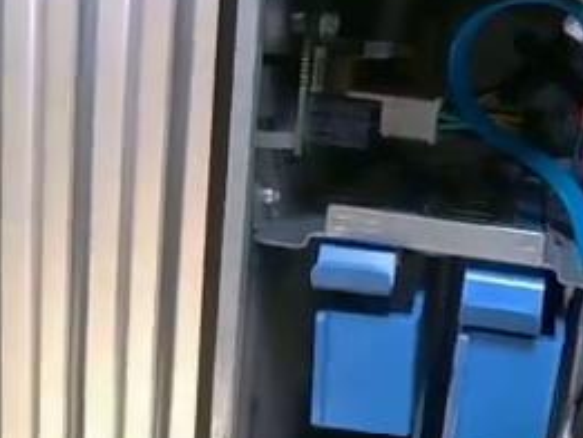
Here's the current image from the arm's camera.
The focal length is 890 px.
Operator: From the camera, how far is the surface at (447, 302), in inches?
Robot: Roughly 7.3 inches
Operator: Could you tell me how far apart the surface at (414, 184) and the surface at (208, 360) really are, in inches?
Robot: Roughly 2.9 inches
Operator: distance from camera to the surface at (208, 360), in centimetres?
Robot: Roughly 17.7 centimetres
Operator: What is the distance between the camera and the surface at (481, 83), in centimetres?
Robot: Roughly 23.7 centimetres
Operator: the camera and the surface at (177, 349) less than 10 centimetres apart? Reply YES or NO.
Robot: NO
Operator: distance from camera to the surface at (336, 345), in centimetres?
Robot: Roughly 18.3 centimetres
